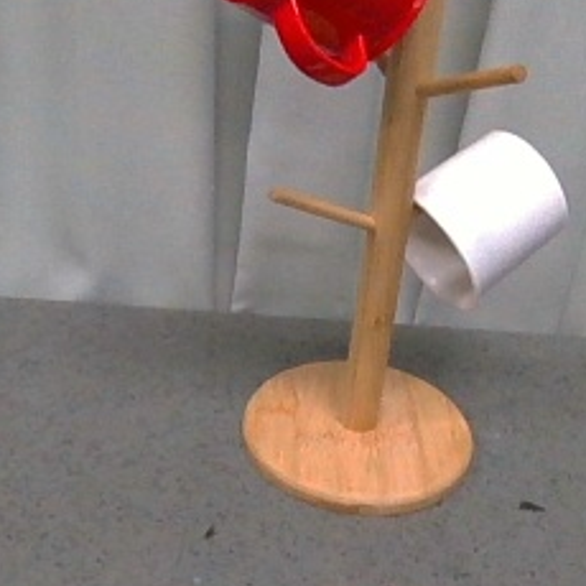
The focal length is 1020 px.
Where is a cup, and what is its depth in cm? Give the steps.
Location: (493, 205)
Edge pixels: (416, 271), (540, 158)
Size in the image = √((540 − 416)² + (271 − 158)²) = 168 px
True size ≈ 8.9 cm
Depth = focal length × true size ÷ size in the image = 1020 × 8.9 ÷ 168 = 54.0 cm
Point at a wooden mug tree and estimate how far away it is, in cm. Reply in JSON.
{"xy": [350, 434], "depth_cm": 57.6}
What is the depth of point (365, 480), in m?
0.543
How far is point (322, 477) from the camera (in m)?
0.543
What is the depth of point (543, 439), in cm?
60.3
